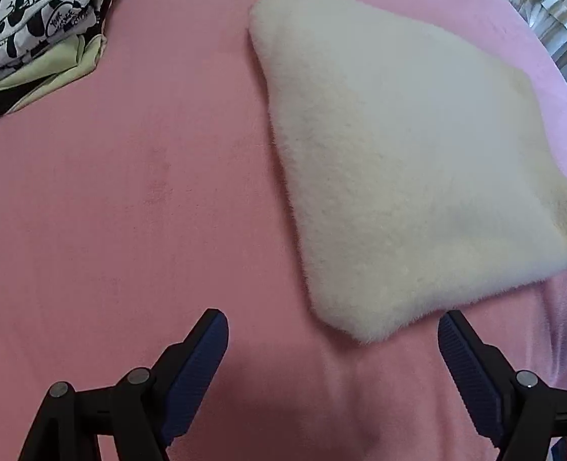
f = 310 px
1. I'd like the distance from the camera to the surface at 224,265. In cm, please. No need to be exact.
I'd say 20 cm.
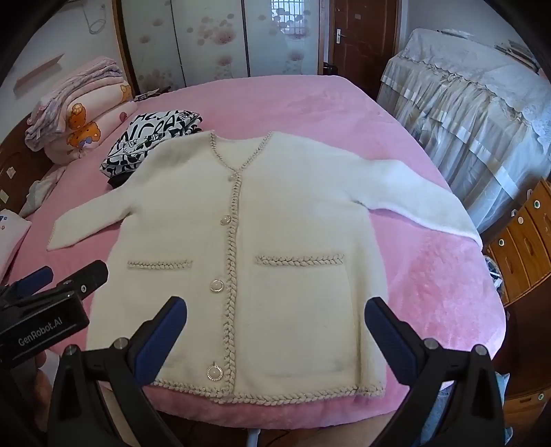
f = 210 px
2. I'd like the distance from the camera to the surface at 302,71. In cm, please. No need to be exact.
I'd say 162 cm.
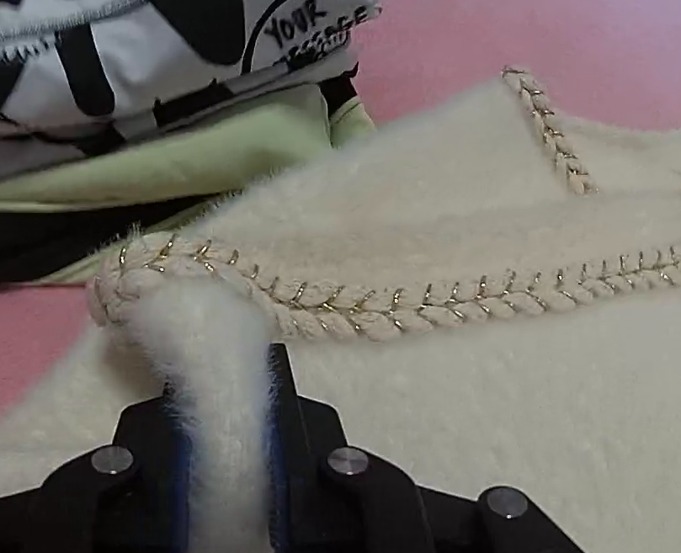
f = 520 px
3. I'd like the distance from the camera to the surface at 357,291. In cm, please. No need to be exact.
I'd say 15 cm.
